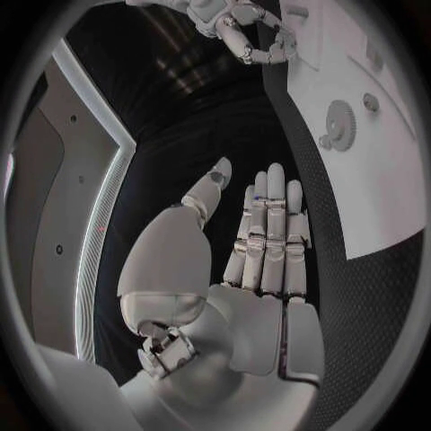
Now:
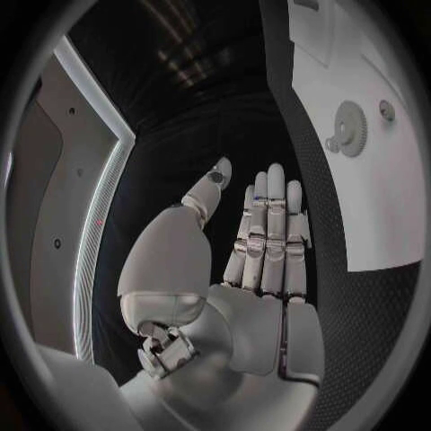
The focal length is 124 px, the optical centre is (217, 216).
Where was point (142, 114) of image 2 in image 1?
[142, 122]
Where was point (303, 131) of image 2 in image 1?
[298, 132]
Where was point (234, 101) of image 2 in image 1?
[232, 107]
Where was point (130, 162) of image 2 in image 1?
[131, 170]
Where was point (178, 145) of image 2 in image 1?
[178, 152]
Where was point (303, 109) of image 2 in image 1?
[298, 110]
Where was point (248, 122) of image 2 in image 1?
[246, 127]
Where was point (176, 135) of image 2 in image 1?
[176, 141]
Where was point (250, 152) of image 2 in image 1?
[248, 155]
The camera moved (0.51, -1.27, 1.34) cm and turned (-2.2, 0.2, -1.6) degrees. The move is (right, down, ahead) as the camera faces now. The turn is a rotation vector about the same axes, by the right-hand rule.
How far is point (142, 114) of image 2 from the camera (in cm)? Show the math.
Same point in image 1: (142, 122)
Lens distortion: too large to triangulate
Estimated depth ~ 116.4 cm
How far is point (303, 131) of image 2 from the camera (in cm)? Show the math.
Same point in image 1: (298, 132)
Lens distortion: too large to triangulate
Estimated depth ~ 22.5 cm
